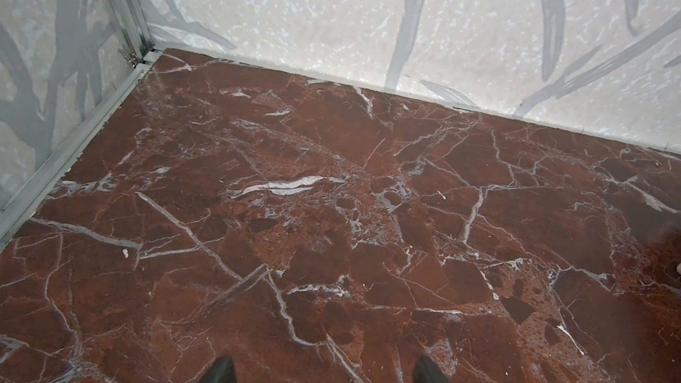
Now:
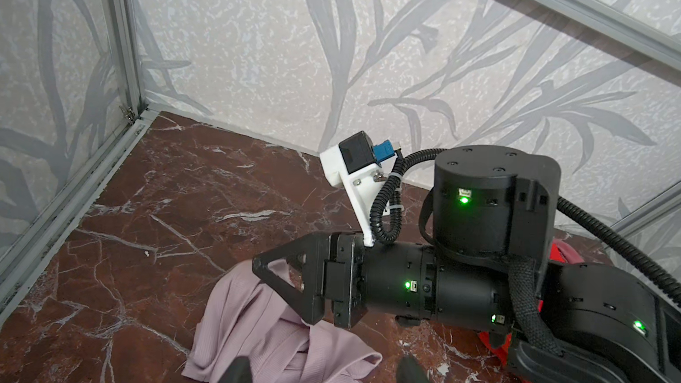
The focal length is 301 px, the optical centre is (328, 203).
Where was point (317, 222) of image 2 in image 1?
[389, 193]
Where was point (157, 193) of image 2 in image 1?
[150, 160]
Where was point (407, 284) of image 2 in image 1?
out of view
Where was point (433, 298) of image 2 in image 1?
moved
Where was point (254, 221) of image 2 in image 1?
[289, 195]
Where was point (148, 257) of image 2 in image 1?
[127, 259]
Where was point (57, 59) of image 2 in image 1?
out of view
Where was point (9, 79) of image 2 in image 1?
out of view
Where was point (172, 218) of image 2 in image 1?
[168, 195]
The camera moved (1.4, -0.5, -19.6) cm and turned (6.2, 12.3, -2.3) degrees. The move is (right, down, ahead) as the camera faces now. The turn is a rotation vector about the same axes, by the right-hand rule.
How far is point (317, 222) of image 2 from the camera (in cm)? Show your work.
Same point in image 1: (389, 193)
Lens distortion: small
Corrected for the turn = (389, 193) rotated by (-6.2, -12.3, 2.3) degrees = (323, 227)
Shift in x = 323 - 317 = 6 px, too small to triangulate
Estimated depth: about 54.2 cm
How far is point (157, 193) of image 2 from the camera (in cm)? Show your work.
Same point in image 1: (150, 160)
Lens distortion: small
Corrected for the turn = (150, 160) rotated by (-6.2, -12.3, 2.3) degrees = (53, 179)
Shift in x = 53 - 157 = -104 px
Pixels from centre = 53 - 328 = -275 px
Depth = (focal length * move right - pixels from centre * move ahead) / shift = (301 * 1.4 - (-275) * (-19.6)) / (-104) = (421.4 - 5390) / (-104) = -4968.6 / (-104) = 47.8 cm
